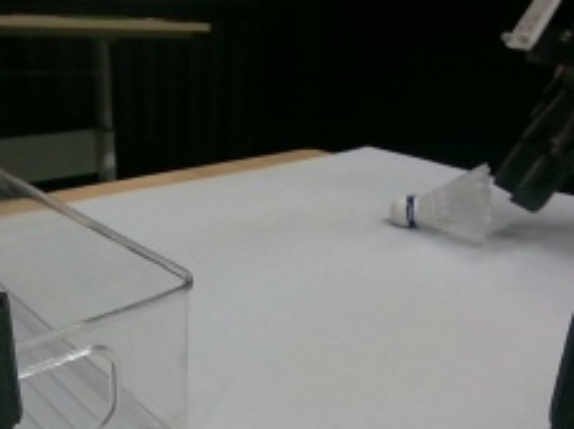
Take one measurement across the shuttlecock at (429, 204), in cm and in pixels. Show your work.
Real span ~ 7.6 cm
Endpoints: (392, 204), (488, 204)
Span in the image = 488 - 392 = 96 px
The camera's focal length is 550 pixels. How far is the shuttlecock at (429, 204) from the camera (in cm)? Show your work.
Depth = focal length * real span / span in the image = 550 * 7.6 / 96 = 43.5 cm
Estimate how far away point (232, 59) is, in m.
1.98
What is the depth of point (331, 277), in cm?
37.6
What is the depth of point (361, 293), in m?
0.36
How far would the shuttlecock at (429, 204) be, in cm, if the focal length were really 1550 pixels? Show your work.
Depth = focal length * real span / span in the image = 1550 * 7.6 / 96 = 122.7 cm
